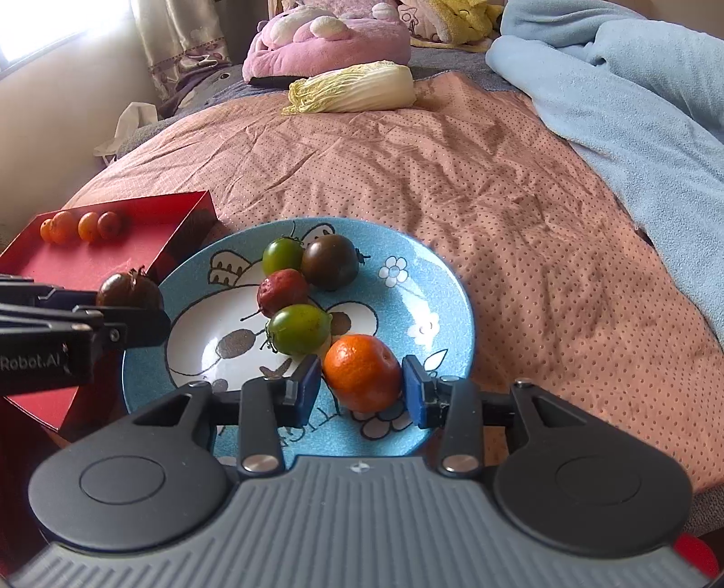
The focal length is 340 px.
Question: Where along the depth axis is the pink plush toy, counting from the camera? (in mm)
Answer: 523 mm.

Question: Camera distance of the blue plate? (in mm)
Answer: 215 mm.

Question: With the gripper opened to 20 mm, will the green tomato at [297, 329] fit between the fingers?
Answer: No.

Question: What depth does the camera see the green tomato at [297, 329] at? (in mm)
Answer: 181 mm.

